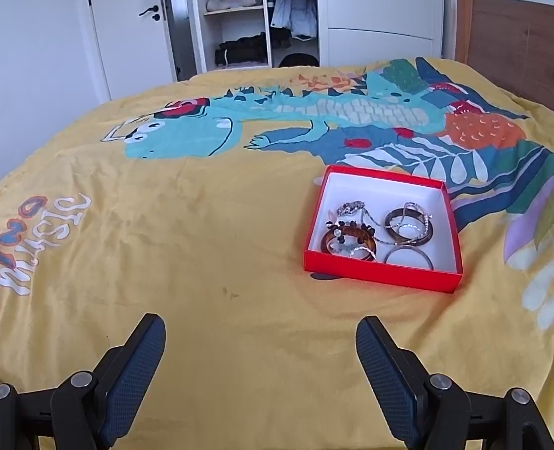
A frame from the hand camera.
Tell me the distance from the camera to the point at [410, 104]. Answer in centimeters. Round it.
It's about 85 centimetres away.
Tell me the distance from the camera to the yellow dinosaur-print bed @ [204, 257]. Answer in centimeters. Round it.
It's about 41 centimetres away.
Tell me the distance from the camera to the point at [367, 71]. Answer in centimeters. Round it.
It's about 113 centimetres away.
